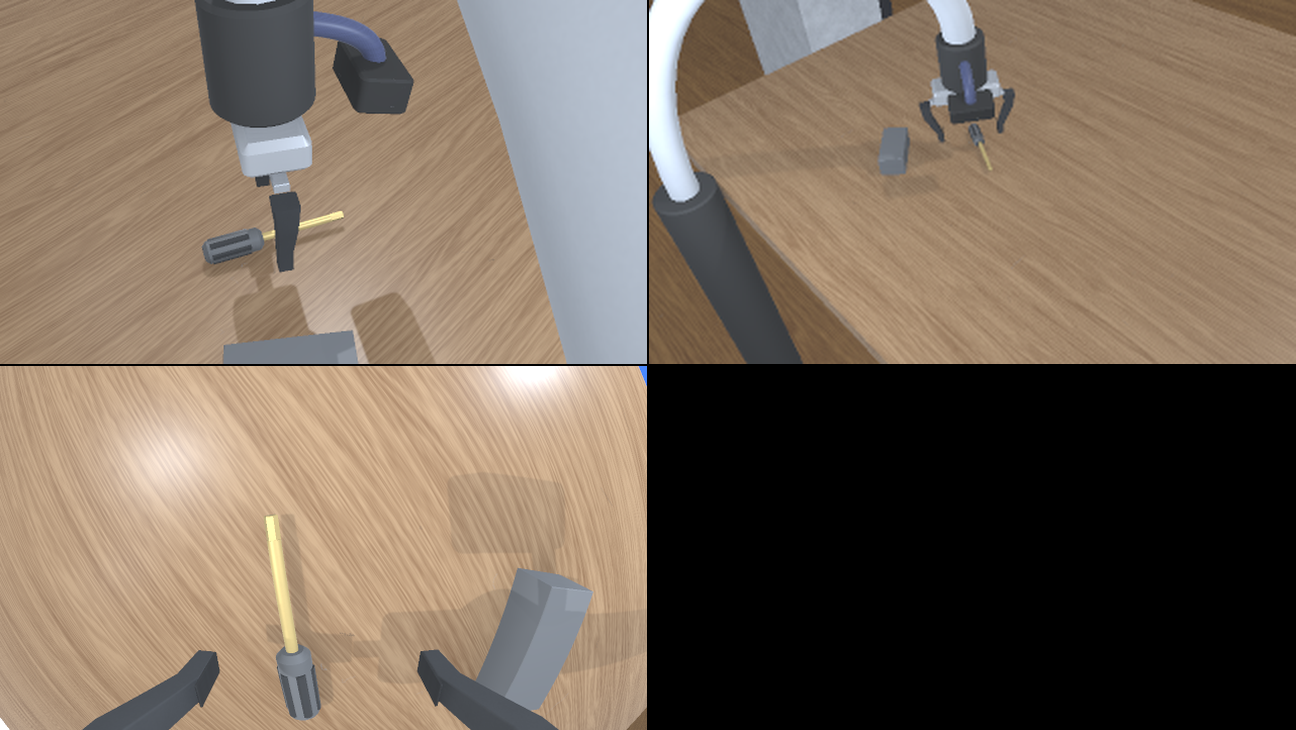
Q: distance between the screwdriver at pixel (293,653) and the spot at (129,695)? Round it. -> ~14 cm.
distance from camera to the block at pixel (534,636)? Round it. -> ~11 cm.
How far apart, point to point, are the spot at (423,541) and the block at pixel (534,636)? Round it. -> ~7 cm.
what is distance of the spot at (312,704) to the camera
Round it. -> ~13 cm.
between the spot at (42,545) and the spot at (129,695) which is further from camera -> The spot at (129,695).
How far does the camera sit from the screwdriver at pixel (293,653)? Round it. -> ~13 cm.
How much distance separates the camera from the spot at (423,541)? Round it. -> ~13 cm.
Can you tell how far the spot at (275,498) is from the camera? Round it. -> ~12 cm.
